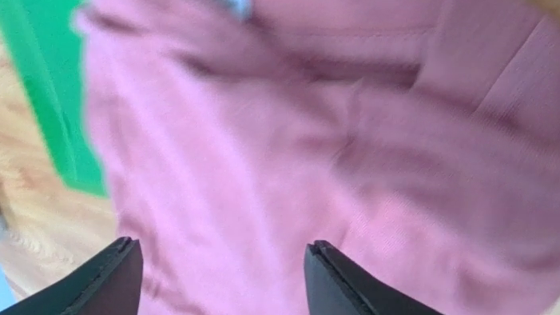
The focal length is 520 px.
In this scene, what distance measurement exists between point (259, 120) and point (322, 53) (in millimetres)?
38

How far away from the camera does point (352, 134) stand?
186 mm

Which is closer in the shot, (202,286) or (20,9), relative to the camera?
(202,286)

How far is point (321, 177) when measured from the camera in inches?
7.87

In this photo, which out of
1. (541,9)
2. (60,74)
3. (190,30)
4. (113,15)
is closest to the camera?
(541,9)

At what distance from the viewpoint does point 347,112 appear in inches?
7.24

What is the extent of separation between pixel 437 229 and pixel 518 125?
0.137ft

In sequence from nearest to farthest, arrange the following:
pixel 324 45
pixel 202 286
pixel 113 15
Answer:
pixel 324 45 < pixel 113 15 < pixel 202 286

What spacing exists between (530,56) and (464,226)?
0.054 m

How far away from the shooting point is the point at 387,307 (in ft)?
0.294

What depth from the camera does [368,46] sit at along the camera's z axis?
6.76 inches

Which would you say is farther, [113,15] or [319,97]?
[113,15]

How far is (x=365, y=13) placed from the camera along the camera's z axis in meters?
0.166

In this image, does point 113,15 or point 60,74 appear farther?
point 60,74

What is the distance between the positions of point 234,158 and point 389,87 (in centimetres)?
8.1

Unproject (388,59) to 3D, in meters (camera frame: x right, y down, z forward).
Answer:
(0.034, -0.031, 0.169)

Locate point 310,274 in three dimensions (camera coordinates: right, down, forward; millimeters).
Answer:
(8, 31, 137)

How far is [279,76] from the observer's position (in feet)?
0.646

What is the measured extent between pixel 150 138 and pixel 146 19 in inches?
2.82

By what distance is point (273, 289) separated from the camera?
25.4 centimetres

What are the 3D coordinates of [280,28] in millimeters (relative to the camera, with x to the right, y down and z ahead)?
(-1, -47, 190)

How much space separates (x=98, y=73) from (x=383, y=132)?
0.176 metres

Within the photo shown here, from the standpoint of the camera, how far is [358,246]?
20.4 centimetres
